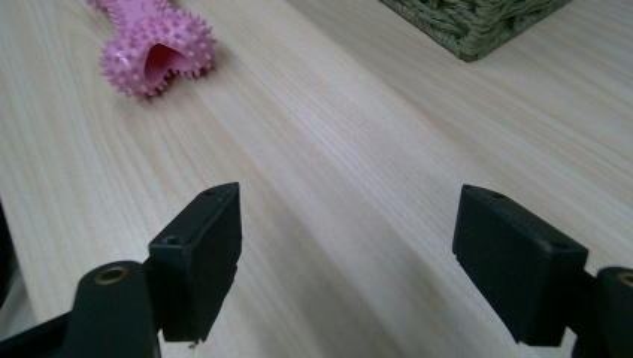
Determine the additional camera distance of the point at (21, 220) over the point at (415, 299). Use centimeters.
approximately 3.2 centimetres
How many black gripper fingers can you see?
Two gripper fingers.
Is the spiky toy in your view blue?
No, the spiky toy is pink.
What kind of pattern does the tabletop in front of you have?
It has a light wood-grain pattern with streaks running along it.
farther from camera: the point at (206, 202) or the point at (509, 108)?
the point at (509, 108)
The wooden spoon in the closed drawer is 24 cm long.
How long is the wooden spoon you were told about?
The wooden spoon is 24 cm long.
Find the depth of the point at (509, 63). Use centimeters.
approximately 16.6 centimetres
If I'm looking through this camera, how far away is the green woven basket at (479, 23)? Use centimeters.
approximately 14.8 centimetres
